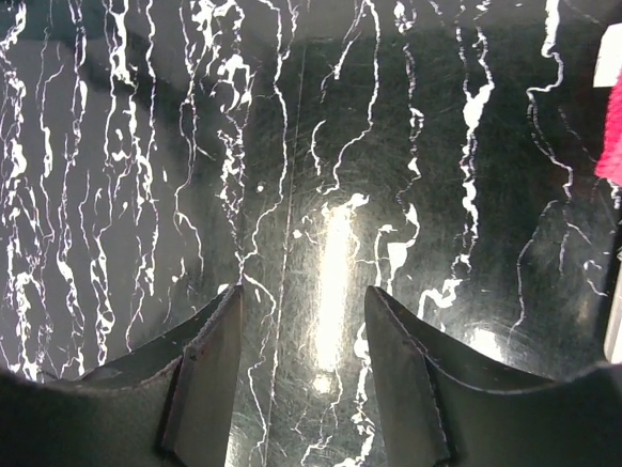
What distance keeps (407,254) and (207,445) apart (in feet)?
0.734

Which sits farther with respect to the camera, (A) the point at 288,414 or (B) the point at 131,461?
(A) the point at 288,414

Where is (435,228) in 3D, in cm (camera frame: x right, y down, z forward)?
(8.5, -0.4, 28.6)

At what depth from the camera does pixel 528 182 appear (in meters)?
0.260

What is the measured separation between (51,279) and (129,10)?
0.980ft

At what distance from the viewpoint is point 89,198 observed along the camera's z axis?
428 mm

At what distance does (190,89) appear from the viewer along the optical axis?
361 mm

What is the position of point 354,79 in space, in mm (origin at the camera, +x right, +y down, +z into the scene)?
(31, -110, 301)

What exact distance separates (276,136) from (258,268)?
0.109 m

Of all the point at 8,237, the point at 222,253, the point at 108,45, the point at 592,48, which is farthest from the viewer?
the point at 8,237

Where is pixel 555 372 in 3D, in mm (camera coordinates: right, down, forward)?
(155, 88, 263)

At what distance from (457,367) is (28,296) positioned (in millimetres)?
551

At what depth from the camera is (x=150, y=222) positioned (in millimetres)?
396

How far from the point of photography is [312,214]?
32.4 cm

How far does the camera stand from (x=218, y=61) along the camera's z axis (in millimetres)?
347

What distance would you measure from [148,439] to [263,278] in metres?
0.288

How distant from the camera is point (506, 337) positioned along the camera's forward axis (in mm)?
274

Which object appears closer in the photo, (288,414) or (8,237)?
(288,414)

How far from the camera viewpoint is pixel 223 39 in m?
0.343

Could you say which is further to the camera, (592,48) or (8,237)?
(8,237)

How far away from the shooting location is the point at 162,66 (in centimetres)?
37.2

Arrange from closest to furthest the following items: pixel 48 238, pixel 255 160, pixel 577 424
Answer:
1. pixel 577 424
2. pixel 255 160
3. pixel 48 238

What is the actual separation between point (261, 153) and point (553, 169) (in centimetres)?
20.7
